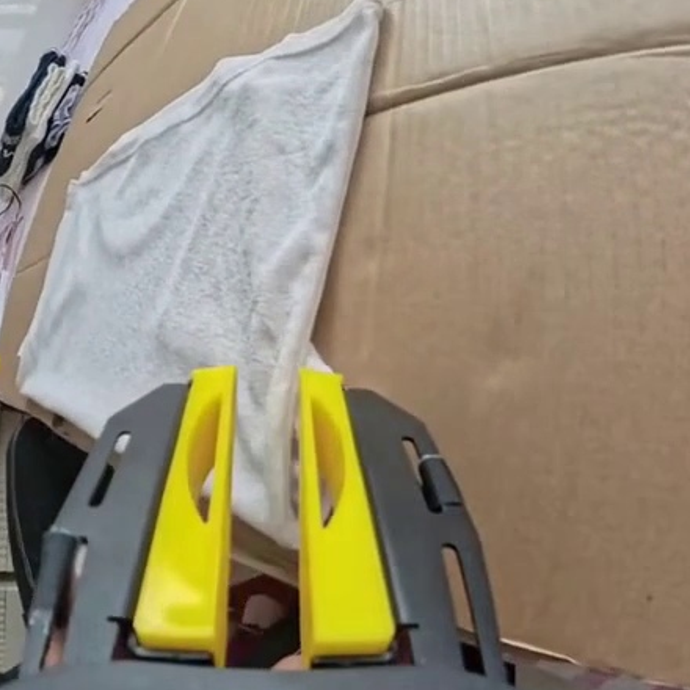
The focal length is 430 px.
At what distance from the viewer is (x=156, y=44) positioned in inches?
62.61

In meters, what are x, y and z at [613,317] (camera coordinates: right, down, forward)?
(0.279, -0.032, 0.412)

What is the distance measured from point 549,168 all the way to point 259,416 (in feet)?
1.674

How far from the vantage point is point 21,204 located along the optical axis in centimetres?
270.7

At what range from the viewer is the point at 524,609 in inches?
15.53

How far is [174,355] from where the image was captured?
82.0 cm

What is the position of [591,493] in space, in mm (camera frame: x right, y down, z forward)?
(254, 140, 390)

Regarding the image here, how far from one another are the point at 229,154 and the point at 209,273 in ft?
0.882

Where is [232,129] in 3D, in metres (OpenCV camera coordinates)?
(-0.226, -0.473, 0.863)

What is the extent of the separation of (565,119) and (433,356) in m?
0.341

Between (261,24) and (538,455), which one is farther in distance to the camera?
(261,24)

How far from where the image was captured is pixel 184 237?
903 millimetres

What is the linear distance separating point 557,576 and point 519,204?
1.351ft

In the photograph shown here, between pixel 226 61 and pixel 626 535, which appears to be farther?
pixel 226 61

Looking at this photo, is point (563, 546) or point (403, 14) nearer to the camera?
point (563, 546)

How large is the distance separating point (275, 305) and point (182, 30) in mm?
1515

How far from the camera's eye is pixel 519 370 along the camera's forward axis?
464 mm

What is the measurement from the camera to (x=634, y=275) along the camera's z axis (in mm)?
405

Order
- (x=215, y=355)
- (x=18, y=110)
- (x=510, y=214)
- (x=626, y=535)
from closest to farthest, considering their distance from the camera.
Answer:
(x=626, y=535), (x=510, y=214), (x=215, y=355), (x=18, y=110)

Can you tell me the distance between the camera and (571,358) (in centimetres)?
43.2

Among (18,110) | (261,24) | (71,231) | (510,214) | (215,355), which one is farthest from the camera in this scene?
(18,110)

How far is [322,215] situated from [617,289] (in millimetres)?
422

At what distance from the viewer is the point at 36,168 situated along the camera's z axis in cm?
263.3
